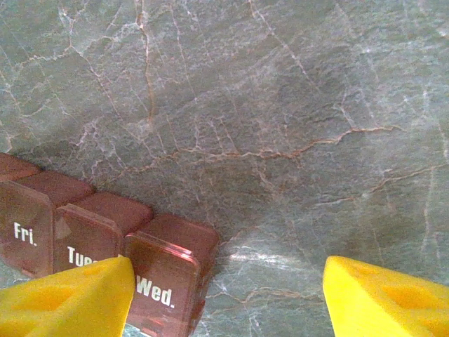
Measured sideways from the fingers, the position of the containers at 105,232 is 4.1 centimetres to the left.
According to the wrist camera, the containers at 105,232 sits relative to the claw's center line at 1.2 centimetres up.
